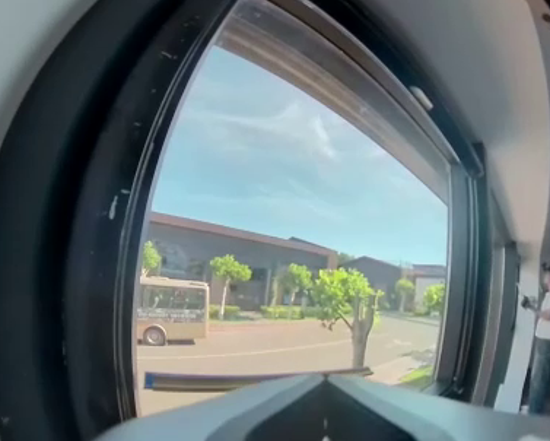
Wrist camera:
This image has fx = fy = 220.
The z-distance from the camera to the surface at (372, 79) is 17 in.
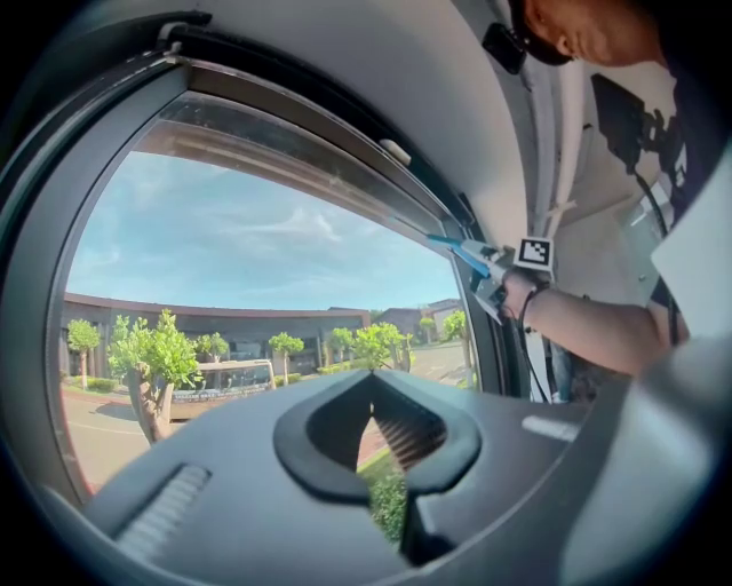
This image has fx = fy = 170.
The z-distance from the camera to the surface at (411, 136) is 13 in.
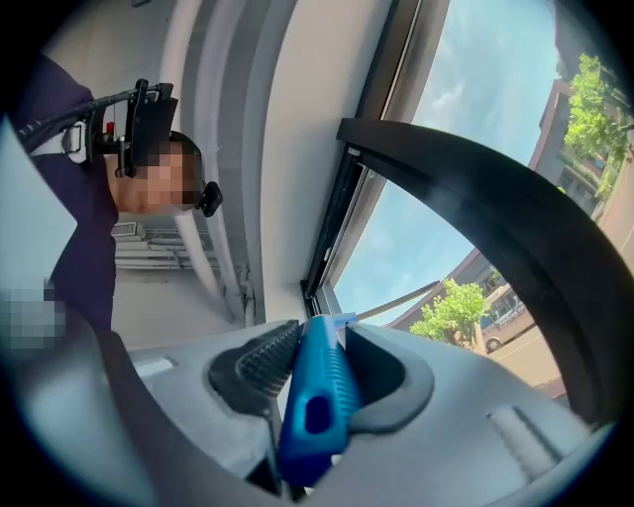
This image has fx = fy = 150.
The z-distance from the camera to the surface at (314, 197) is 22 in.
